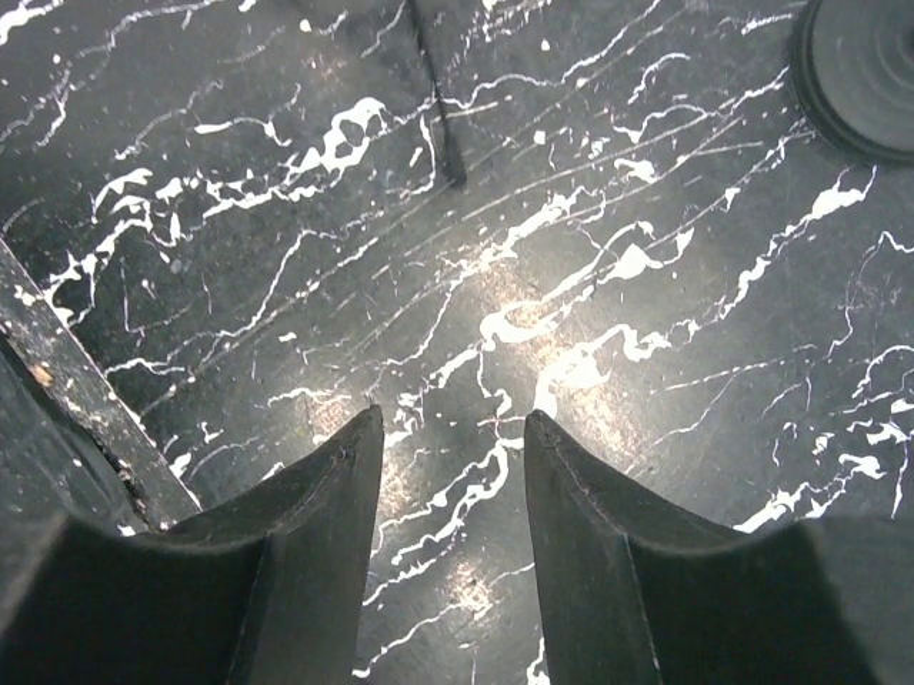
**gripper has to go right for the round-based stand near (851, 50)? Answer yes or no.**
Yes

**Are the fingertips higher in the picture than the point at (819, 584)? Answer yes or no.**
Yes.

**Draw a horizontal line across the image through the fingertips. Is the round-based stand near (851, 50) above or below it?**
In the image, the round-based stand near (851, 50) is above the fingertips.

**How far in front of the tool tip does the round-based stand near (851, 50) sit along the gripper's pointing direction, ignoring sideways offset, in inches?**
8.2 inches ahead.

